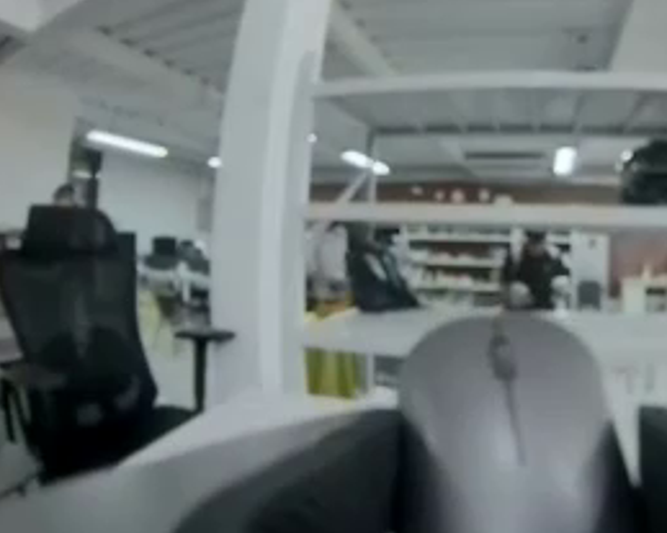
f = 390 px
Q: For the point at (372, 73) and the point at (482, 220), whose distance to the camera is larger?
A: point at (372, 73)
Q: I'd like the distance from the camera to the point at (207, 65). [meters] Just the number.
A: 3.52
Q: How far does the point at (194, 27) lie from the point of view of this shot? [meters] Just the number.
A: 2.82
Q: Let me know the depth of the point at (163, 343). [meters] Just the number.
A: 4.85
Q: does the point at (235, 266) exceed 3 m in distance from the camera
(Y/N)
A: N
